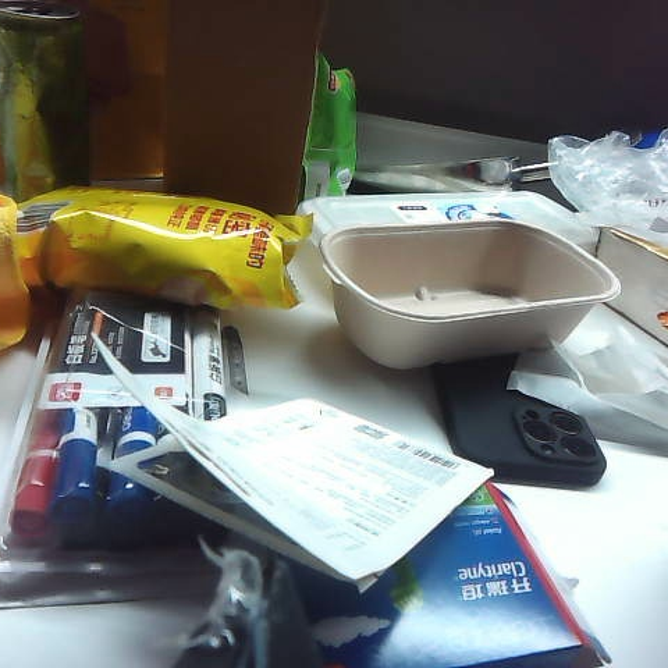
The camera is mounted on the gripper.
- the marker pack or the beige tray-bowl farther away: beige tray-bowl
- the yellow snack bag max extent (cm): 13.0
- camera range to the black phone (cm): 34.3
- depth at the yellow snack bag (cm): 33.3
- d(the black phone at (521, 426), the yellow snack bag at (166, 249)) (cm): 21.3
